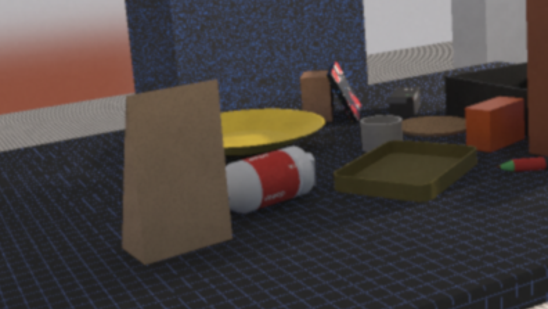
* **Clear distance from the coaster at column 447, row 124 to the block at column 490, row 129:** 0.05 m
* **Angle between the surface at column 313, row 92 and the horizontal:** 90°
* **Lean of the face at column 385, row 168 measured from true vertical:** 90°
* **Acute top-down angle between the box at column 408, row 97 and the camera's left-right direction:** 73°
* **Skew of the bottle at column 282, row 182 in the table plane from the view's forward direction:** 52°
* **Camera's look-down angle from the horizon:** 15°
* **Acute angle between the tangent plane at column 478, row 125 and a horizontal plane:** 90°
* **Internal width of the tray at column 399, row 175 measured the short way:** 0.10 m
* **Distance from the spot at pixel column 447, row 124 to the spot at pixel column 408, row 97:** 0.08 m
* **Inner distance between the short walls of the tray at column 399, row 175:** 0.15 m
